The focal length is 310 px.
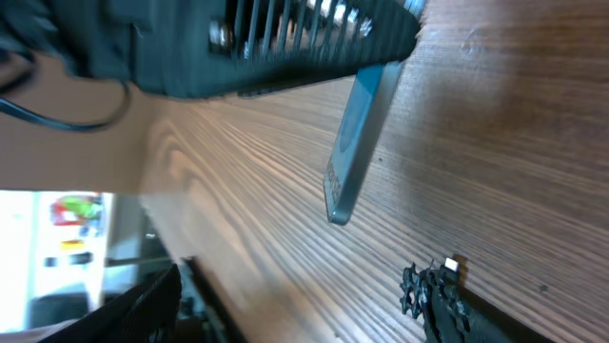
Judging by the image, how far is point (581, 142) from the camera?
0.489 ft

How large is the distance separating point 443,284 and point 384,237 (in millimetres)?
153

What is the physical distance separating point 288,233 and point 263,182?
7.3 centimetres

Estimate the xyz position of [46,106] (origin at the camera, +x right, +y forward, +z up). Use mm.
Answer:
(-540, 646, 136)

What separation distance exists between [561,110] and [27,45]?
251mm

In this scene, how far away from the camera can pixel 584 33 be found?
151mm

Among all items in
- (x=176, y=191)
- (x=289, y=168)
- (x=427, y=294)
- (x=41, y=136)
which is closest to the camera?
(x=427, y=294)

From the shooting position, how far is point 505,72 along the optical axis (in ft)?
0.577

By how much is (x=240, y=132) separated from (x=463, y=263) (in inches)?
12.02

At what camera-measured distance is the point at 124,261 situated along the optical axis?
2.123m

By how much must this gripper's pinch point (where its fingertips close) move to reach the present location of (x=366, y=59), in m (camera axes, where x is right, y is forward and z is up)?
(0.022, 0.007, 0.072)

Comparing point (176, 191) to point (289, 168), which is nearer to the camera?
point (289, 168)

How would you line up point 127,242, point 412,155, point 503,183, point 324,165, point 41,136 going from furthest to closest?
point 127,242 → point 41,136 → point 324,165 → point 412,155 → point 503,183

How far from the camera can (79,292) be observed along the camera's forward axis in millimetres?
2126

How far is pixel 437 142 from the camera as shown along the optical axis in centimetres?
20.4

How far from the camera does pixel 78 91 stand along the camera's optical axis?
671mm

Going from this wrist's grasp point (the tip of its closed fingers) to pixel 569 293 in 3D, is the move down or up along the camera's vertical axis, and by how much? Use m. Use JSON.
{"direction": "down", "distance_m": 0.025}

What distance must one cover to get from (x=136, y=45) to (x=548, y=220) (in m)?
0.198

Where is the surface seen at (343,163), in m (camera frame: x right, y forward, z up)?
(0.018, 0.133, 0.003)

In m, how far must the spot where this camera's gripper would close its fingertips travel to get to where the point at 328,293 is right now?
0.193

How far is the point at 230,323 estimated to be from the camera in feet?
1.312

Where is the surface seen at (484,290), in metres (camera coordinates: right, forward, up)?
(0.106, 0.177, -0.069)

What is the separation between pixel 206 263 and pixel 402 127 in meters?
0.370

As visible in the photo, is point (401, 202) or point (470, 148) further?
point (401, 202)

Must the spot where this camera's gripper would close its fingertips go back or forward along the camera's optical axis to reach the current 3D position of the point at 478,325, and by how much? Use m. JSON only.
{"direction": "back", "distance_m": 0.029}

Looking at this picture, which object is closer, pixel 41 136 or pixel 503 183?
pixel 503 183

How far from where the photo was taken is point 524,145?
16.7 centimetres
